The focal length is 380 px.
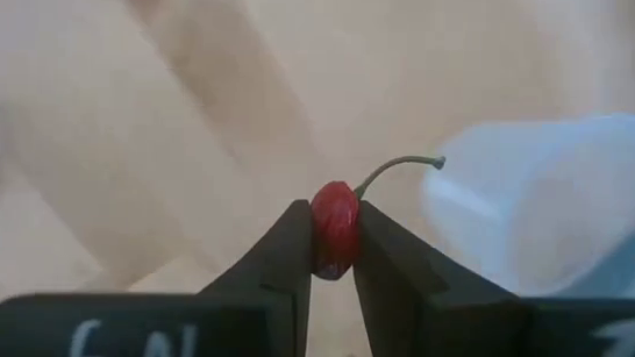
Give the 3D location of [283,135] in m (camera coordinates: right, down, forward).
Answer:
(-0.020, -0.024, 0.211)

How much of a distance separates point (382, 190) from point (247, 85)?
0.10 meters

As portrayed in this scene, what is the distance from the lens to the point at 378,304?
8.1 cm

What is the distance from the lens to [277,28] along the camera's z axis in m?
0.20

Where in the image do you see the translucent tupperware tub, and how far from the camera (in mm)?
[558,208], 282 mm

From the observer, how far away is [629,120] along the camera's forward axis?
27.5 centimetres

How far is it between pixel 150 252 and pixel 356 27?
16.8 centimetres

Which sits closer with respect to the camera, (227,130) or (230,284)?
(230,284)

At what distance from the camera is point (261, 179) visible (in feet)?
0.70

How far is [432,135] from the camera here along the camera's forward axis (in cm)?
23.7

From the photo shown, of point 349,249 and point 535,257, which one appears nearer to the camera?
point 349,249

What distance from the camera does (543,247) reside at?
0.940 feet

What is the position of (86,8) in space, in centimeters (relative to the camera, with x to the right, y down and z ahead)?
(-11.0, -8.1, 16.9)

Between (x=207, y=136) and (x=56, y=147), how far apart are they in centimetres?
7.4

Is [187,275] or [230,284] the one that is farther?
[187,275]

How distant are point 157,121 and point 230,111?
1.50 inches

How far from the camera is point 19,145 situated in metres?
0.17

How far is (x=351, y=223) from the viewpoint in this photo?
0.10 meters

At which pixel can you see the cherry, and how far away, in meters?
[333,227], 0.094 meters
